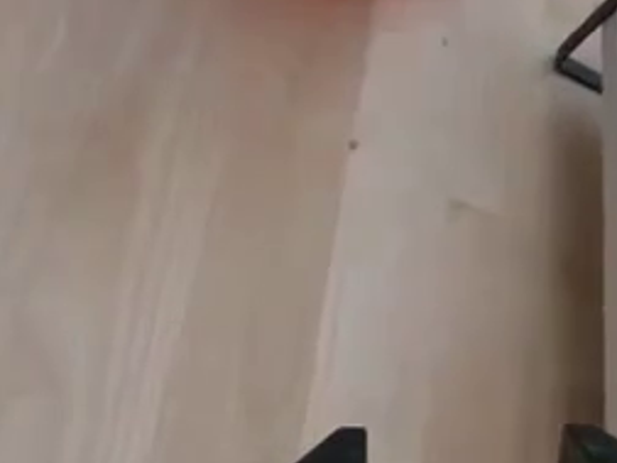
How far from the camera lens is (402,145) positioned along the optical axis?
33.2 cm

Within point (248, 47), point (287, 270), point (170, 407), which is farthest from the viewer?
point (248, 47)

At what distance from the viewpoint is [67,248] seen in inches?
10.10

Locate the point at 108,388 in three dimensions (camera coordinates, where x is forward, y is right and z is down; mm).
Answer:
(240, -59, 47)

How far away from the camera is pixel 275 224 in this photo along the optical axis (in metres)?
0.29

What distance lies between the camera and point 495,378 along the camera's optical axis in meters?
0.30

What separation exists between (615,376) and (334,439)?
204 millimetres

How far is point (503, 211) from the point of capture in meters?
0.34

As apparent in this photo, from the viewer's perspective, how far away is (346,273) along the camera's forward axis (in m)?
0.29

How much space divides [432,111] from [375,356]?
0.12m

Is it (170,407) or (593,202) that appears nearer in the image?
(170,407)

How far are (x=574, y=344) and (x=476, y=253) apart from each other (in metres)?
0.06

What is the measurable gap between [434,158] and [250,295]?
0.11m

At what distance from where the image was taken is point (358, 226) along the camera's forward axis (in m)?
0.30

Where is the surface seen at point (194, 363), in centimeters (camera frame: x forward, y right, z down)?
(25.4, -3.6, 4.3)

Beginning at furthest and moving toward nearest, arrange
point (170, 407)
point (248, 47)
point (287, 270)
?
point (248, 47), point (287, 270), point (170, 407)

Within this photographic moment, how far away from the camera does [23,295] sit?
24.4 centimetres

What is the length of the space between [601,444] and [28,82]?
9.40 inches

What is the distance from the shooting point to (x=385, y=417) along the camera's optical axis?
0.887 feet

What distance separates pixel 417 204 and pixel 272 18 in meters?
0.10

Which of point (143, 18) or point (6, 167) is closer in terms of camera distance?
point (6, 167)

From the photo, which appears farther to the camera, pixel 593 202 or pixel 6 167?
pixel 593 202

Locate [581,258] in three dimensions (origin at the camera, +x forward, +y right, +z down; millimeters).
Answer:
(343, 122, 12)
